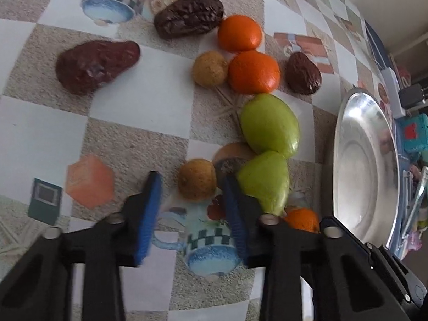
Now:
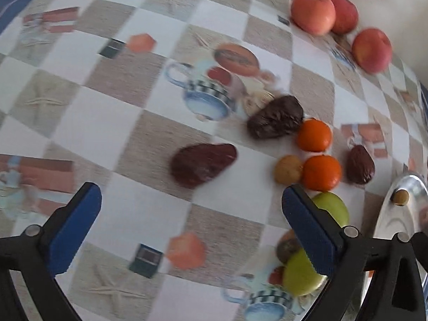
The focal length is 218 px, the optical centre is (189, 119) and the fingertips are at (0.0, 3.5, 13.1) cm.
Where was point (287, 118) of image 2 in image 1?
[202, 10]
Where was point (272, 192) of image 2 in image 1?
[192, 98]
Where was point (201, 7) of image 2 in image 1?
out of view
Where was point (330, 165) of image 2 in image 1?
[264, 61]
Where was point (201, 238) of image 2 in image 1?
[106, 163]
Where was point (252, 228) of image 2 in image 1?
[171, 145]
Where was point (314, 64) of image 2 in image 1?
out of view
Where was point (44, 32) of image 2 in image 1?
out of view
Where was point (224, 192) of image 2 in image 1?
[128, 98]
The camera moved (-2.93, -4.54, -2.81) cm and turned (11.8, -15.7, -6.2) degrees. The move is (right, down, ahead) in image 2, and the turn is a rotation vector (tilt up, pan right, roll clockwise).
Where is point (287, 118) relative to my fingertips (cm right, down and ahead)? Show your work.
Same point in image 1: (202, 10)
Lens distortion: too large to triangulate
Depth by eye: about 18.1 cm
Right of the camera: about 8.8 cm
Down from the camera: about -0.1 cm
Offset = (right, down, depth) - fingertips = (8.8, -0.1, 18.1) - (0.0, 3.5, 13.1) = (8.8, -3.6, 5.0) cm
If I closed now, would that point be between the fingertips? no
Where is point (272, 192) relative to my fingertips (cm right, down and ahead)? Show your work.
Same point in image 1: (192, 98)
Lens distortion: too large to triangulate
Depth by eye: about 17.8 cm
Right of the camera: about 7.4 cm
Down from the camera: about 6.5 cm
Offset = (right, down, depth) - fingertips = (7.4, 6.5, 17.8) - (0.0, 3.5, 13.1) = (7.4, 3.0, 4.7) cm
If I closed now, would that point be between the fingertips? no
